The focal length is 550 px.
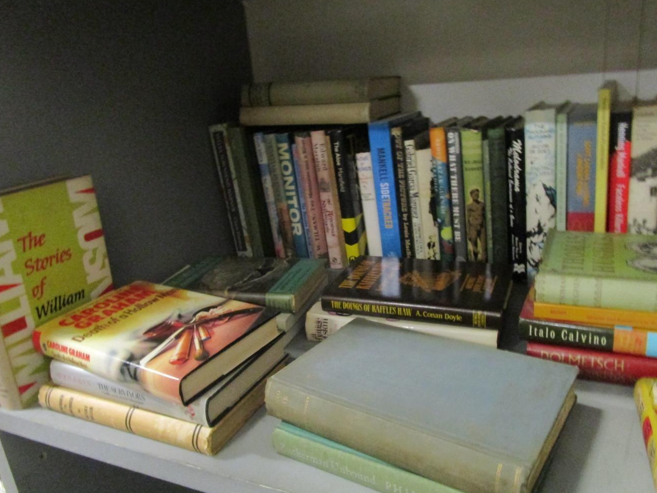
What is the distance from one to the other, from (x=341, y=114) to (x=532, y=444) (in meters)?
0.60

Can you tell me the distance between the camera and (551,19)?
2.82 ft

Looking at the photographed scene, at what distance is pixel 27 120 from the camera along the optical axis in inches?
27.9

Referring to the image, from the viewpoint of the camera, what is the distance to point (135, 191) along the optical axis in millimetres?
868

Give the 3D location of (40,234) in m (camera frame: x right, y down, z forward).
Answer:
(-0.36, -0.01, 0.68)

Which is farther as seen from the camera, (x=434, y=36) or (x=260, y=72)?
(x=260, y=72)

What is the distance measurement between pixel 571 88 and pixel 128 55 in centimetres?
70

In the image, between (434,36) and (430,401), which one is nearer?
(430,401)

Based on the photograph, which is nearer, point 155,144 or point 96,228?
point 96,228

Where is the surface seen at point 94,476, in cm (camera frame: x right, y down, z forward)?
(-36, 36, 85)

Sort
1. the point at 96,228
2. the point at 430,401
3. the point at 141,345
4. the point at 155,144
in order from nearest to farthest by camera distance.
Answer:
the point at 430,401
the point at 141,345
the point at 96,228
the point at 155,144

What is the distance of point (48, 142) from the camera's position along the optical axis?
28.9 inches

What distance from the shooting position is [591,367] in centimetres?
62

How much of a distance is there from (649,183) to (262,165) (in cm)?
59

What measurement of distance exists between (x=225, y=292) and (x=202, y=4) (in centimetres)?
53

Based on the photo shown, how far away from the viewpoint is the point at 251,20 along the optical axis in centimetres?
110

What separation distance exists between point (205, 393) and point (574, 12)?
77 centimetres

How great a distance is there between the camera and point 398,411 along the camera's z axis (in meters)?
0.51

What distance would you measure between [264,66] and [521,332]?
2.49ft

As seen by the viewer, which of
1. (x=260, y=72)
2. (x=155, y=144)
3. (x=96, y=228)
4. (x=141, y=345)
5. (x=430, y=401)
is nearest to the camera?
(x=430, y=401)

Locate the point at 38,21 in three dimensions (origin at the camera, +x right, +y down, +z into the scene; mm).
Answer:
(-375, -291, 712)

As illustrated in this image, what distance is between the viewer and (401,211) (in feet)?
2.88

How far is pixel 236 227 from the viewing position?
101cm
